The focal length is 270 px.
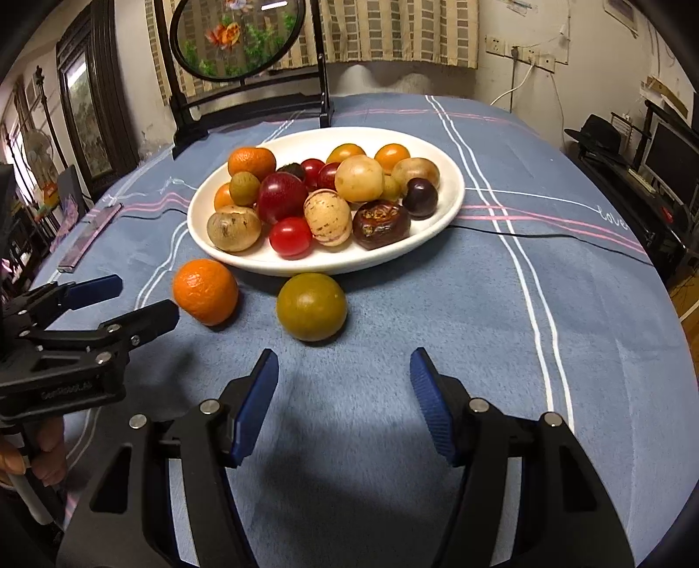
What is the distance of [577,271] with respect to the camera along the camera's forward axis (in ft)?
0.517

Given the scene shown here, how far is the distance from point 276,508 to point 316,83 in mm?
1265

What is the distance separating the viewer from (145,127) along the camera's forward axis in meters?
1.050

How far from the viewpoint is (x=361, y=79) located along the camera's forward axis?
2.858 feet

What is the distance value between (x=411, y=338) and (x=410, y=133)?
0.331 m

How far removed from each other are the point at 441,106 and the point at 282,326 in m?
0.530

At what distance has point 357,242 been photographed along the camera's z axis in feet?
0.646

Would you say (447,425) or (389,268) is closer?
(447,425)

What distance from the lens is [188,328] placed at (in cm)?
16.6

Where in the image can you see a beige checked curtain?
[393,31]

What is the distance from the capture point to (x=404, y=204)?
0.204 metres

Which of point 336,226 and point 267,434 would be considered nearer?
point 267,434

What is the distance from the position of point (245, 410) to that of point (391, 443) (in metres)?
0.074

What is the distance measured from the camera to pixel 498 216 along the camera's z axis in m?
0.208

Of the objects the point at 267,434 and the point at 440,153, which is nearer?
the point at 267,434

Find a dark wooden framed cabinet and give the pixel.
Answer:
(86,101)

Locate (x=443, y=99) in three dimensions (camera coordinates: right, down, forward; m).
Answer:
(0.222, -0.423, 0.475)

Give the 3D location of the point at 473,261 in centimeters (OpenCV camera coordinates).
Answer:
(9.3, -1.8, 18.0)

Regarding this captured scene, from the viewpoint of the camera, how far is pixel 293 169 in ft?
0.707
